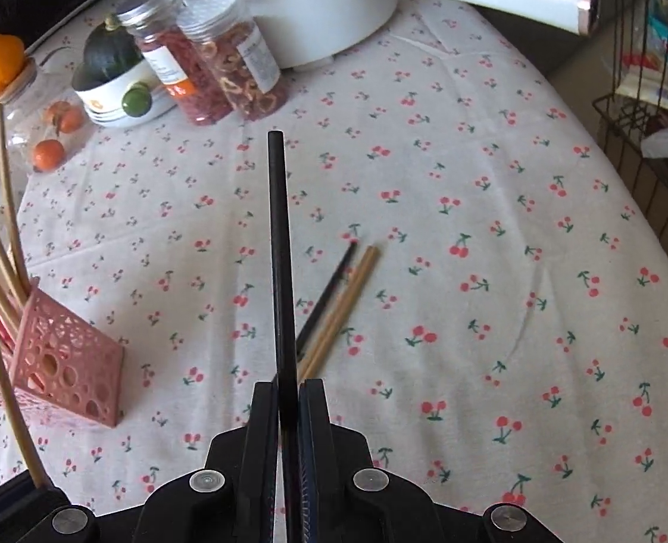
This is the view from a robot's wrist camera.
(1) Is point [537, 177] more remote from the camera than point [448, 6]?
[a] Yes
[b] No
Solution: b
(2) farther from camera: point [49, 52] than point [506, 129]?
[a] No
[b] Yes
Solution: b
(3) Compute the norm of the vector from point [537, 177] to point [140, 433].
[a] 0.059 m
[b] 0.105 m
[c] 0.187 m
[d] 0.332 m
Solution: d
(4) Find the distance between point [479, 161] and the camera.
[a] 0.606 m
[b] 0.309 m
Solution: b
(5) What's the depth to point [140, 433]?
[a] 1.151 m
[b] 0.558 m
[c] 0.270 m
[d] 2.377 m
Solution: c
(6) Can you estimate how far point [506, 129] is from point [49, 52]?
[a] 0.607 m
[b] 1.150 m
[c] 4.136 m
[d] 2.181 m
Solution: a
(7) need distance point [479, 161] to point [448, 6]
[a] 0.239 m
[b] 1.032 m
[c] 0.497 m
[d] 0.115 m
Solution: a
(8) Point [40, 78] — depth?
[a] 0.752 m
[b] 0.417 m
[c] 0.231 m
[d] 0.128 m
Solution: b
